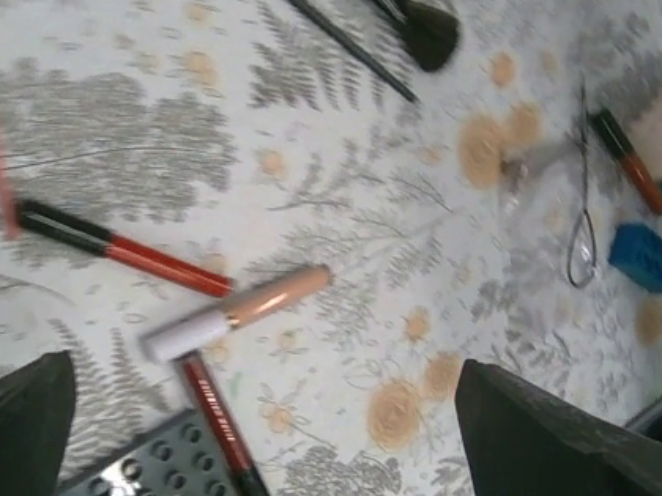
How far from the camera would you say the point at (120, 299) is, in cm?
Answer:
about 30.3 centimeters
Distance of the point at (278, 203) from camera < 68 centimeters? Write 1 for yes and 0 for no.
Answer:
1
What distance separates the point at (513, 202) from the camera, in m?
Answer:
about 0.452 meters
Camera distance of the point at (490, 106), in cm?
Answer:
about 44.3 centimeters
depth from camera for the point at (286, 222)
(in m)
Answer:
about 0.355 meters
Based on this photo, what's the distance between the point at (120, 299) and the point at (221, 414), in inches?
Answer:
about 2.9 inches
